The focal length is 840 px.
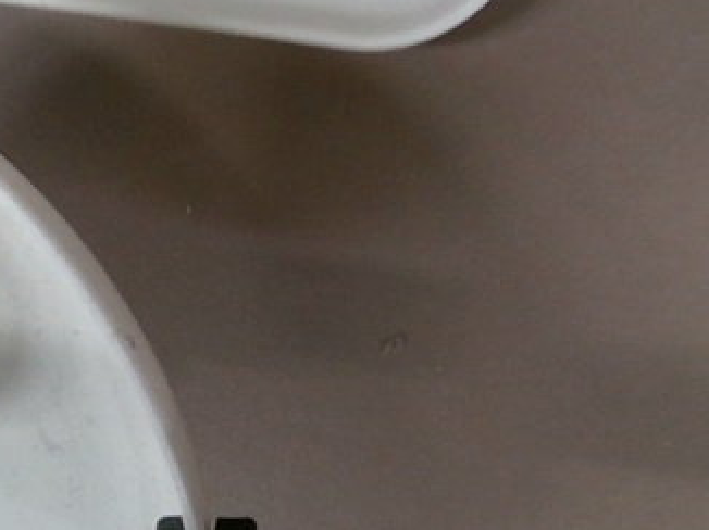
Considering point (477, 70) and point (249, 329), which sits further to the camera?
point (249, 329)

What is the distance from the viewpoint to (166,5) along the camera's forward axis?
0.191m

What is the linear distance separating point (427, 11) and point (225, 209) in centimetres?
7.7

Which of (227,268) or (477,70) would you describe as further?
(227,268)

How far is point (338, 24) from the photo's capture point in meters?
0.182

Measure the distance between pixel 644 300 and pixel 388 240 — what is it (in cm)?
6.1

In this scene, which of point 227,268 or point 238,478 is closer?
point 227,268

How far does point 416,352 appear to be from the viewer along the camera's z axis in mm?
223

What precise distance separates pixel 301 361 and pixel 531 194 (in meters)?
0.080

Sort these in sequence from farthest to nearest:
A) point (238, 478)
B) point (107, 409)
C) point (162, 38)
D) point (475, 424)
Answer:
point (238, 478)
point (475, 424)
point (162, 38)
point (107, 409)

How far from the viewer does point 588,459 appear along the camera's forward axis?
8.75 inches

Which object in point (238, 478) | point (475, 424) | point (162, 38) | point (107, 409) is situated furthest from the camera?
point (238, 478)

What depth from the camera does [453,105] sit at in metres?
0.193

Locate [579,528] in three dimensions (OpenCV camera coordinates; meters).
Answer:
(0.059, 0.070, 0.232)

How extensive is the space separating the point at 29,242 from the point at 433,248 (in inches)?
3.85

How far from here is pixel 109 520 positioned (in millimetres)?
178

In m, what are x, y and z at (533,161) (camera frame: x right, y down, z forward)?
(0.039, -0.023, 0.193)

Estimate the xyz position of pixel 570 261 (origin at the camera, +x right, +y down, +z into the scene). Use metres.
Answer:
(0.049, -0.001, 0.201)

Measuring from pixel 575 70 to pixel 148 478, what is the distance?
12.3 centimetres

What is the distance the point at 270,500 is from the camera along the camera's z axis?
26.1cm

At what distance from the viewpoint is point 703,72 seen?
17.6 cm

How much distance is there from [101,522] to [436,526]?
0.105 m

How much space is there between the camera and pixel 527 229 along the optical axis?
0.200 meters
